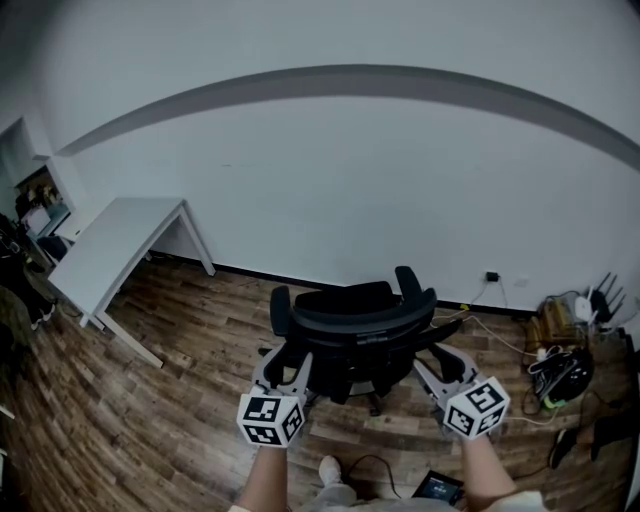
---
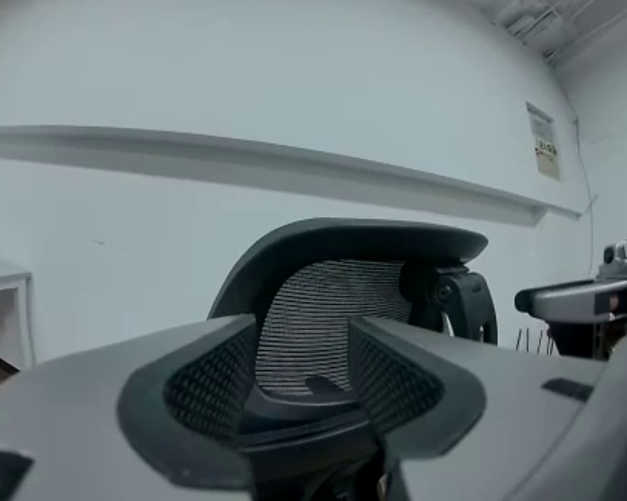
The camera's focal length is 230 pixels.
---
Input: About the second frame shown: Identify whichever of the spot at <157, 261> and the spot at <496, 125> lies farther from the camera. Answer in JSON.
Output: {"result": "spot at <496, 125>"}
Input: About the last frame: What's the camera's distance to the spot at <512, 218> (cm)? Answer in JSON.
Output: {"result_cm": 123.0}
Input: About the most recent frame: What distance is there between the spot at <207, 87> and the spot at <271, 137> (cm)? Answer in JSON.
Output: {"result_cm": 34.8}
